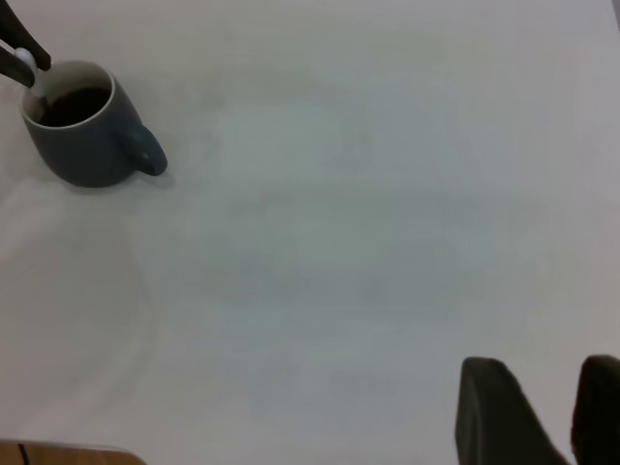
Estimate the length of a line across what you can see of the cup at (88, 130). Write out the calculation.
Real size ≈ 10.8 cm
Opposite edges: (44, 160), (131, 102)
Size in the image = √((131 − 44)² + (160 − 102)²) = 105 px
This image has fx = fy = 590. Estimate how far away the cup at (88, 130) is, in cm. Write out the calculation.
Depth = focal length × real size / size in the image = 590 × 10.8 / 105 = 60.7 cm
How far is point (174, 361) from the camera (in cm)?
54.2
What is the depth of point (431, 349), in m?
0.552
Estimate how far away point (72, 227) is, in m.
0.608
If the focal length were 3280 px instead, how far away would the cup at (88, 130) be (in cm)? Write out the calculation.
Depth = focal length × real size / size in the image = 3280 × 10.8 / 105 = 337.4 cm
